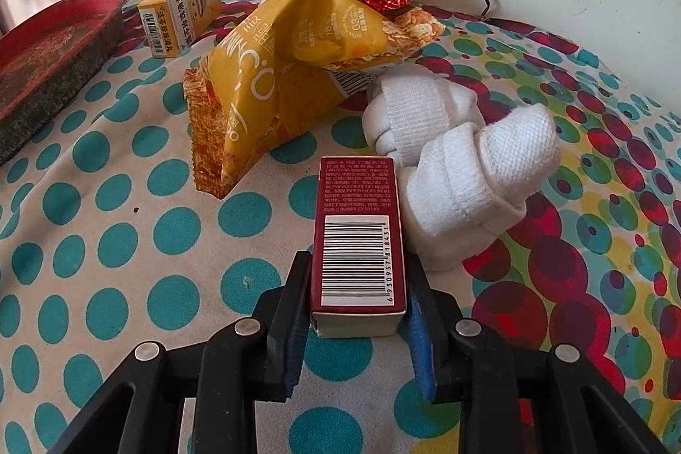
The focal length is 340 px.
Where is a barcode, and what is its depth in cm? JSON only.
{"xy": [356, 262], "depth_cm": 10.1}
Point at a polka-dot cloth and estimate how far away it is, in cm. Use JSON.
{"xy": [88, 250], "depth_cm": 12.4}
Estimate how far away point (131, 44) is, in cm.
24.4
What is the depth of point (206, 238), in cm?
13.5
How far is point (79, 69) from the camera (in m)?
0.191
